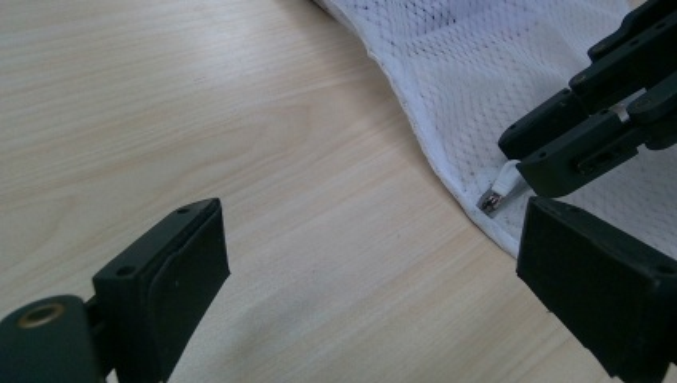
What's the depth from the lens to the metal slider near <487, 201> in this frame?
17.7 cm

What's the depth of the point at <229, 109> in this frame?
19.8 cm

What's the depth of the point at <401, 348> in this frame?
14.6 cm

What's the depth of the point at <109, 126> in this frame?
18.1 cm

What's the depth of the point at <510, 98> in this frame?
21.6 cm

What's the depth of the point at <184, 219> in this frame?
8.3 cm

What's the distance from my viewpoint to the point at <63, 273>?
14.4 cm

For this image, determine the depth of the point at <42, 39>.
20.4 cm

